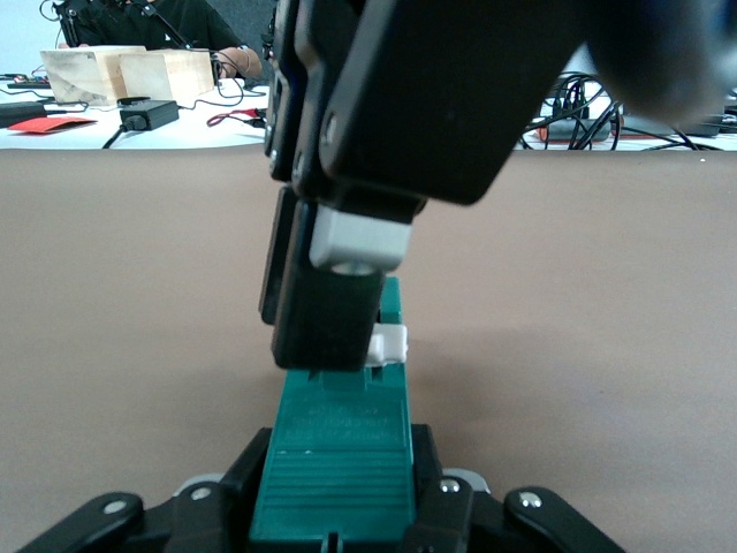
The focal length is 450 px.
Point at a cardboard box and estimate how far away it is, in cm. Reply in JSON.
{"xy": [177, 75], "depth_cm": 90.8}
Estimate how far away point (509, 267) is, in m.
0.295
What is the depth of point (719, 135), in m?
0.685
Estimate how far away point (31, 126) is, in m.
0.658
